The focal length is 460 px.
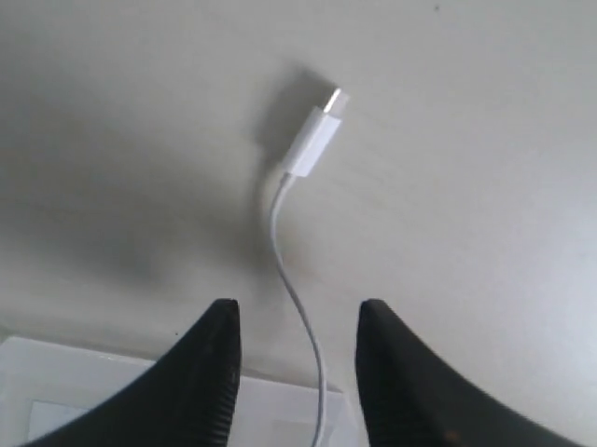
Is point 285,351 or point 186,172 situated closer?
point 186,172

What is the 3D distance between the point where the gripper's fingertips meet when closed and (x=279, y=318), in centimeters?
2.9

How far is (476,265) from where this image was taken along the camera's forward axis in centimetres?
14.7

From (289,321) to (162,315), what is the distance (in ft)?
0.13

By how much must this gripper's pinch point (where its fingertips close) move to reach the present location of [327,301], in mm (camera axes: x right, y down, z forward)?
(10, -1, 27)

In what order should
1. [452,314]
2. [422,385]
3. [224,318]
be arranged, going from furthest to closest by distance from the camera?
[452,314], [224,318], [422,385]

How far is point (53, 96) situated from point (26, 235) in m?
0.04

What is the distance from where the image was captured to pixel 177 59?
0.12 meters

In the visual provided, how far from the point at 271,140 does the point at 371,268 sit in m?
0.05

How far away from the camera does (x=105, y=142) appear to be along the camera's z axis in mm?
125

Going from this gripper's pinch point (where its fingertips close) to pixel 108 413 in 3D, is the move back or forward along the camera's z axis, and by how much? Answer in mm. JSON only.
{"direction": "back", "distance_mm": 52}

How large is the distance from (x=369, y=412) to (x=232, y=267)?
0.06 metres

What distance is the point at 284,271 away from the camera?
142 mm

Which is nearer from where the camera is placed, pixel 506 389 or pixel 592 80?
pixel 592 80

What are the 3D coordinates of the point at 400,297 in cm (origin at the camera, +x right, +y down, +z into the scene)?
(3.3, 3.0, 14.9)

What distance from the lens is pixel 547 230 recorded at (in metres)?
0.14

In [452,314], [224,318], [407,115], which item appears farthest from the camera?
[452,314]

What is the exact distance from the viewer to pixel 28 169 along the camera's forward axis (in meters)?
0.13

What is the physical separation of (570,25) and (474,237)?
6.4cm

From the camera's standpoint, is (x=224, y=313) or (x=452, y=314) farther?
(x=452, y=314)

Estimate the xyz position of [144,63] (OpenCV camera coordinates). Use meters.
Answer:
(-0.040, -0.037, 0.119)

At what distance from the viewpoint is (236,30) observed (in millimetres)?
118

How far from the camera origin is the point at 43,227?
0.13 metres

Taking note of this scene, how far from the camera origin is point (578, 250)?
0.483 feet

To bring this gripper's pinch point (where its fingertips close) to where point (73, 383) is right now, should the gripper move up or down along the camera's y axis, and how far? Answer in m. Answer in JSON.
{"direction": "down", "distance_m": 0.026}

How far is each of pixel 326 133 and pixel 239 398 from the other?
0.10 metres

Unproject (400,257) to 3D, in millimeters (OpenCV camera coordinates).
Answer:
(32, 16, 144)
